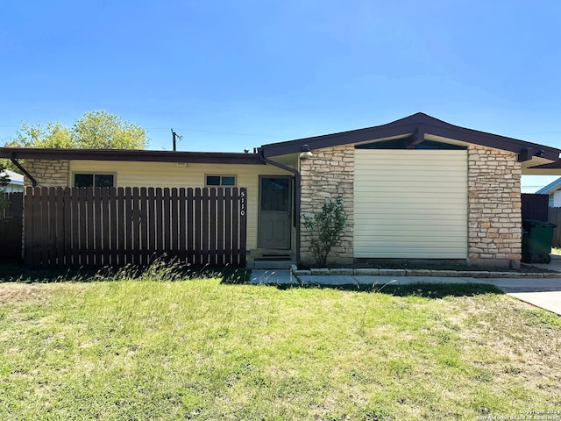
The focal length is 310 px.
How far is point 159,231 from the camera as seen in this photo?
6.82 meters

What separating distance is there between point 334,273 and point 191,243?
316 cm

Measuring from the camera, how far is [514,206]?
731 cm

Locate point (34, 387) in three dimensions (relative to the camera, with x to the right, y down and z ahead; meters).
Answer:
(-1.85, 1.33, 2.35)

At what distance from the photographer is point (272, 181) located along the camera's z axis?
913 centimetres

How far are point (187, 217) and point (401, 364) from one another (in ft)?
17.4

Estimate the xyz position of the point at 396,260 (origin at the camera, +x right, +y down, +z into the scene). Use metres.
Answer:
(2.74, 1.19, 7.37)

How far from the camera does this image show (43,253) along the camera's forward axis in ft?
21.4

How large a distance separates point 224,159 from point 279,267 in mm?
2993

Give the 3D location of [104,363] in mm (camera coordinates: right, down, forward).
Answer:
(-1525, 1327, 2709)

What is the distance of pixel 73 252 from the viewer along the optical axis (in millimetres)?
6629

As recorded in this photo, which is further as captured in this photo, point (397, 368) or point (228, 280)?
point (228, 280)

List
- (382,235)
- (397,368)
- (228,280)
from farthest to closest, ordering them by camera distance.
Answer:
(382,235), (228,280), (397,368)

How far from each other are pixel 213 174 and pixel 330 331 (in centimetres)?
641

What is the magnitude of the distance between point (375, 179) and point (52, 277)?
277 inches

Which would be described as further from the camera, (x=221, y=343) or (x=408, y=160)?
(x=408, y=160)

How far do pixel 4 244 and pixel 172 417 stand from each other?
26.4 feet

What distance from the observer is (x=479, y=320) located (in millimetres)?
3957

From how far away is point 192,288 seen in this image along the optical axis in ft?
16.4

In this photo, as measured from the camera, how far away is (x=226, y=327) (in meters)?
3.52

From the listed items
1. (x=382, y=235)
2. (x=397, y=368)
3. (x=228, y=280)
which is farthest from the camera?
(x=382, y=235)

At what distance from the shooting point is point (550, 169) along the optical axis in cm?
941

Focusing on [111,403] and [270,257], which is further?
[270,257]
